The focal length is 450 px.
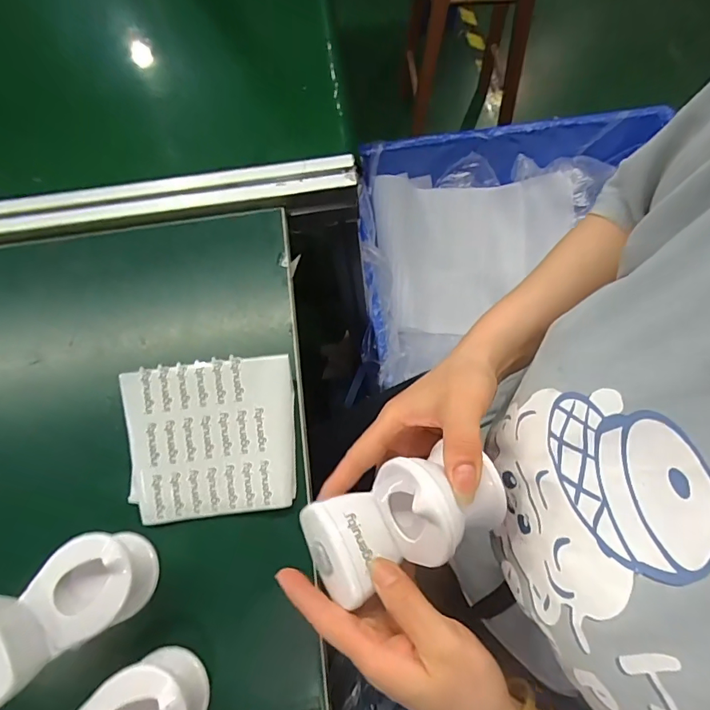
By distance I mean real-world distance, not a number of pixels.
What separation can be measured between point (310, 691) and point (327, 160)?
0.47 meters

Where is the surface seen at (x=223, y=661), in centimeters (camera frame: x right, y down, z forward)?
(-9.9, 22.9, 33.9)

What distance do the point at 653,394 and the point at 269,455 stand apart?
0.27 metres

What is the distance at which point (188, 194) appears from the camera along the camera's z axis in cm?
47.1

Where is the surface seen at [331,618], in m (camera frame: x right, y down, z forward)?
(-0.014, 0.159, 0.274)

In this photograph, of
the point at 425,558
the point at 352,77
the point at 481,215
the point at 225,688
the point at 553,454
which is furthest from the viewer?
the point at 352,77

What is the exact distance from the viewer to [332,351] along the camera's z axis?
1166mm

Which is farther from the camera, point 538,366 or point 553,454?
point 538,366

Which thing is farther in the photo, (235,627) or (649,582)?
(235,627)

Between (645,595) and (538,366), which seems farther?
(538,366)

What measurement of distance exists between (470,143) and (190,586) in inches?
36.51

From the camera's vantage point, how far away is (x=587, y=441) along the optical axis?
0.23 m

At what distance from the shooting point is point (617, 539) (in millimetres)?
216

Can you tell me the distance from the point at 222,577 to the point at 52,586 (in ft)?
0.38

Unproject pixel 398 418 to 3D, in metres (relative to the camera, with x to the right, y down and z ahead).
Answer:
(0.030, 0.043, 0.310)

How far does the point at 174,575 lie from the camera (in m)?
0.36

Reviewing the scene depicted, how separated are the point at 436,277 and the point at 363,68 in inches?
32.68

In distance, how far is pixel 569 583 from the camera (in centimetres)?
23.2

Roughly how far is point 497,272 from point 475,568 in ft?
2.41

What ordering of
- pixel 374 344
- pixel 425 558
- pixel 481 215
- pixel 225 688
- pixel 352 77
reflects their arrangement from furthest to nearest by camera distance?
pixel 352 77, pixel 481 215, pixel 374 344, pixel 225 688, pixel 425 558

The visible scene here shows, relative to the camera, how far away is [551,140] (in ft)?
3.08

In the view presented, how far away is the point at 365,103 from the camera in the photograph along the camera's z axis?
1536 millimetres

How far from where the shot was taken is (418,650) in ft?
0.84
